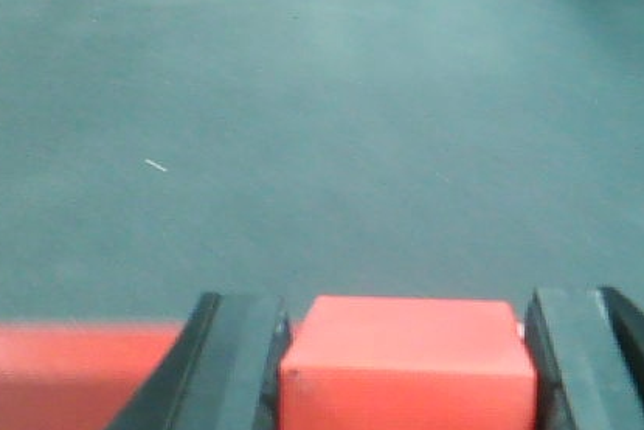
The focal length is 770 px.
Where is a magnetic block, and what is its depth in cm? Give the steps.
Pixel: (410, 395)
Opposite edges: (280, 413), (534, 413)
Span in the image = 534 - 280 = 254 px
Actual span ~ 2.9 cm
Depth = focal length * actual span / span in the image = 770 * 2.9 / 254 = 8.8 cm
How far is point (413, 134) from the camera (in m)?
0.532
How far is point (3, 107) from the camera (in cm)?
56.8
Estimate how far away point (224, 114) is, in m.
0.556
